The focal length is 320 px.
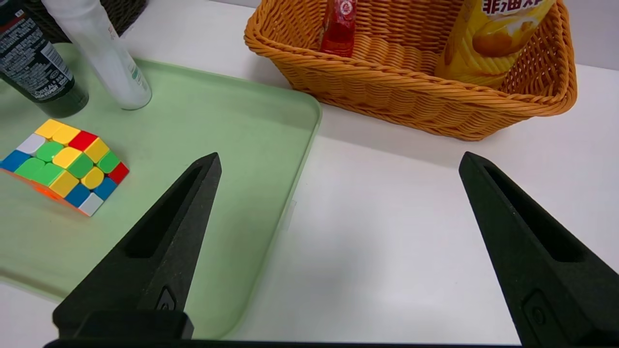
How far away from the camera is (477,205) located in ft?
0.368

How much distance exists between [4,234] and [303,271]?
0.270m

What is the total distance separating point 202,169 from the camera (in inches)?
4.31

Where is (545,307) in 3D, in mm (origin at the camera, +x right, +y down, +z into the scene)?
(57, 32, 76)

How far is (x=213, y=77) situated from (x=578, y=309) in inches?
15.41

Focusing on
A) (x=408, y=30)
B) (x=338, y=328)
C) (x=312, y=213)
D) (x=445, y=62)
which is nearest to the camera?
(x=338, y=328)

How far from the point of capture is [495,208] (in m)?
0.099

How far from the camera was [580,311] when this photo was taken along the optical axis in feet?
0.213

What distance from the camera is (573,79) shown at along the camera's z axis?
0.846 ft

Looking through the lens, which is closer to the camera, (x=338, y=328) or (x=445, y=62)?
(x=338, y=328)

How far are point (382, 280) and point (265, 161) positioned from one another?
0.162 m

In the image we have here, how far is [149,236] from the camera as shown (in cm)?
8.4

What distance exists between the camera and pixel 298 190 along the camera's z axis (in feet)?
1.020

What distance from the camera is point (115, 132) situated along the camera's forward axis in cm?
34.4

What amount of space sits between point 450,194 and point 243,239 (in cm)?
20.4

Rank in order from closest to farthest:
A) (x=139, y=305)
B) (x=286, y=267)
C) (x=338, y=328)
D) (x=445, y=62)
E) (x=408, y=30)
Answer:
1. (x=139, y=305)
2. (x=338, y=328)
3. (x=286, y=267)
4. (x=445, y=62)
5. (x=408, y=30)

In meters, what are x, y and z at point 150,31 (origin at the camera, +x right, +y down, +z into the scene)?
(-0.232, -0.210, 0.447)

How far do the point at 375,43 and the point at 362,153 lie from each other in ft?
0.550

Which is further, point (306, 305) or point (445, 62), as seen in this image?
point (445, 62)

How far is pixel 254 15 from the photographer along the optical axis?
308 mm

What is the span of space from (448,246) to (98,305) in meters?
0.275

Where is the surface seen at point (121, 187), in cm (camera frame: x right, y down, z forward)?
(-18.8, 1.0, 30.8)
